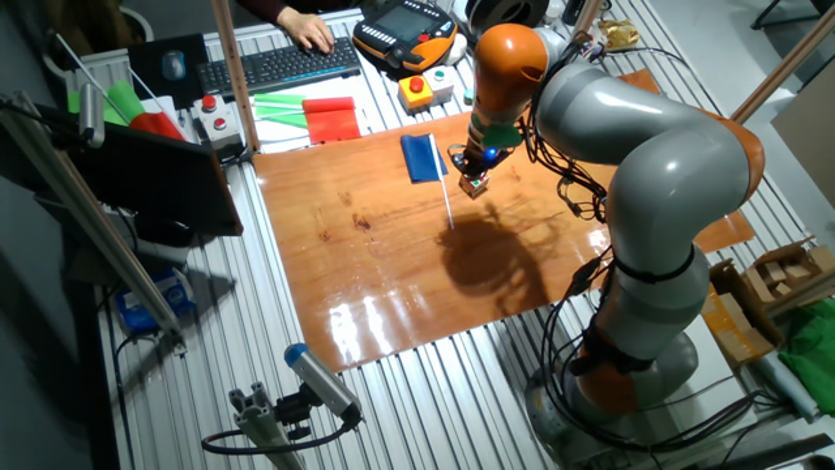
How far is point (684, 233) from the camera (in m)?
0.746
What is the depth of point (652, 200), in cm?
72.3
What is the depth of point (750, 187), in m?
0.752
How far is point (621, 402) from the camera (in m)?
0.953
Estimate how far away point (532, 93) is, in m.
1.036
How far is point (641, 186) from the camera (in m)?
0.732
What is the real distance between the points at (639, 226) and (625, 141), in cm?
16.3
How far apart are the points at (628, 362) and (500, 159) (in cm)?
55.9
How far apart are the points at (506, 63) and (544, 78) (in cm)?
8.9
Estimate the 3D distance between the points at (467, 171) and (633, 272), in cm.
55.7
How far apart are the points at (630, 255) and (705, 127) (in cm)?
18.9
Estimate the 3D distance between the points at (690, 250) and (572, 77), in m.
0.304
